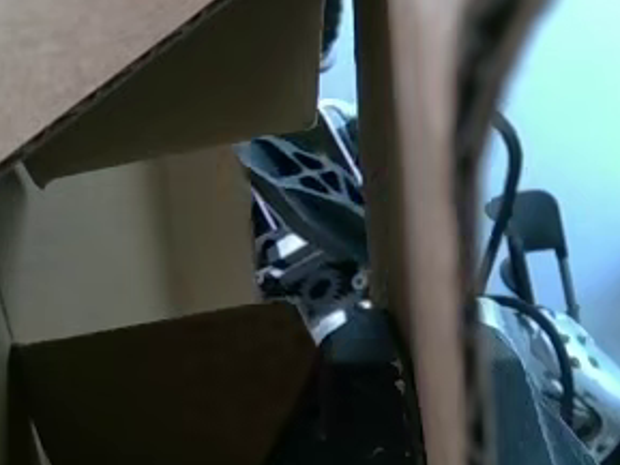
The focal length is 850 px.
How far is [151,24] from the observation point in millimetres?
61

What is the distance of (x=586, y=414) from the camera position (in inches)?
14.66

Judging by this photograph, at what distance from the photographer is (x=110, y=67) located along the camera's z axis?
5.9 centimetres

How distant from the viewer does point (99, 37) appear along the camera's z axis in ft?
0.200

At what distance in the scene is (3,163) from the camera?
0.186ft

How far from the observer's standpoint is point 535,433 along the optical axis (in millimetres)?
70

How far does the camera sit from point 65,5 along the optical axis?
0.063m
